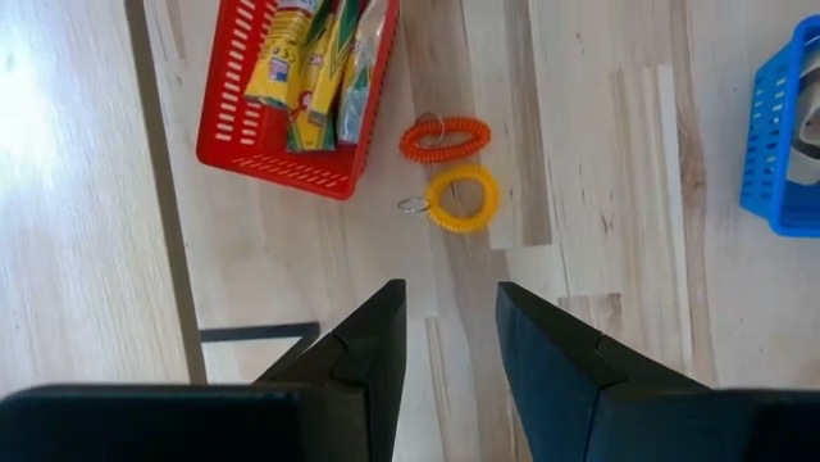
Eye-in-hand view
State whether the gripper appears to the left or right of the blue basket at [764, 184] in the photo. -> Left
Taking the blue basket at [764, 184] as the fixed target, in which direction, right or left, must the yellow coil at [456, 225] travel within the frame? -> Right
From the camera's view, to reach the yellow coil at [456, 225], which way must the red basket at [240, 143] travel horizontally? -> Right
